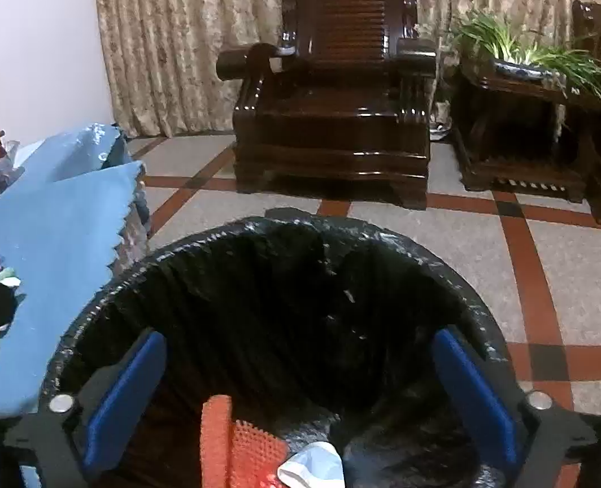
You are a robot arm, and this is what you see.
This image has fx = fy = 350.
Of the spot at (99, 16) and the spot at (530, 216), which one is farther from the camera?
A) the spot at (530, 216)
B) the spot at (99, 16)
B
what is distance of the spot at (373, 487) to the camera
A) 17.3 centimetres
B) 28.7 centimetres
B
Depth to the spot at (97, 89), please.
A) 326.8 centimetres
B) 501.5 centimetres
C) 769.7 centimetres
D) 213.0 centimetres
D
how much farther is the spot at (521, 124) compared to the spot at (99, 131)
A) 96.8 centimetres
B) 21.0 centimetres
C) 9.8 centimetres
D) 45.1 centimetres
D
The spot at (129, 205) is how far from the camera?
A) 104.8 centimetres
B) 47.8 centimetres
B
